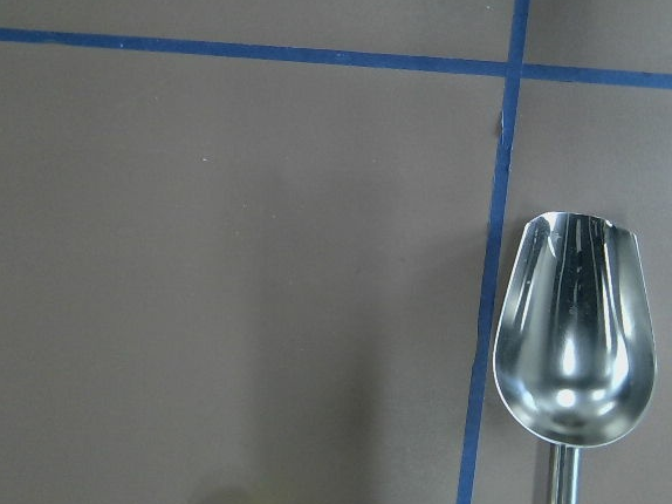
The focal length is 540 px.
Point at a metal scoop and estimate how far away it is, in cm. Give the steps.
Location: (574, 345)
Edges: (495, 375), (655, 375)
Size in the image = 655 − 495 = 160 px
Physical size ≈ 9.8 cm
Depth = focal length × physical size ÷ size in the image = 540 × 9.8 ÷ 160 = 33.1 cm
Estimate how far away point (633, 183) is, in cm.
36.7
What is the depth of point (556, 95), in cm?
37.1
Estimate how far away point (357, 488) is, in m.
0.39
